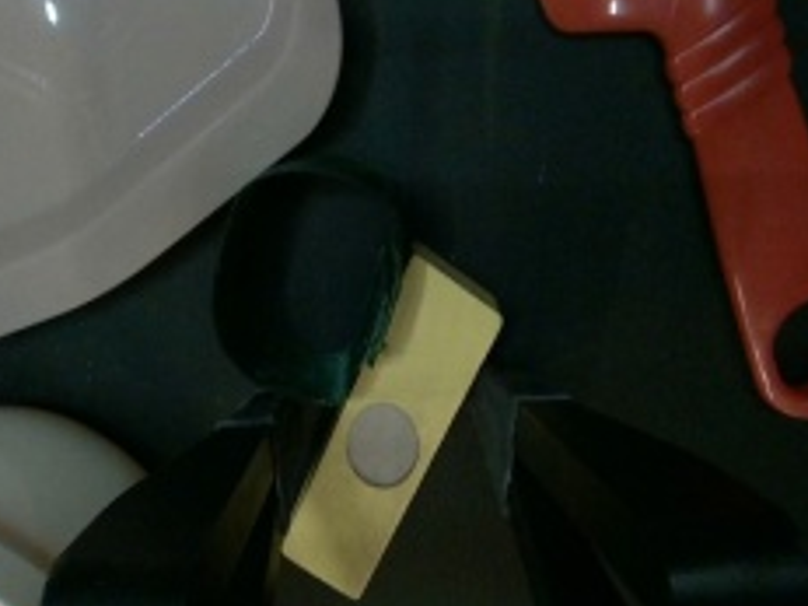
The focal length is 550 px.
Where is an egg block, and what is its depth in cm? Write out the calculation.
Pixel: (400, 415)
Endpoints: (347, 404), (434, 448)
Size in the image = √((434 − 347)² + (448 − 404)²) = 97 px
Real size ≈ 2.4 cm
Distance from the camera = focal length × real size ÷ size in the image = 550 × 2.4 ÷ 97 = 13.6 cm
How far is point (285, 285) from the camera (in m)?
0.152
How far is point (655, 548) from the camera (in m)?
0.072
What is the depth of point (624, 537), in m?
0.080
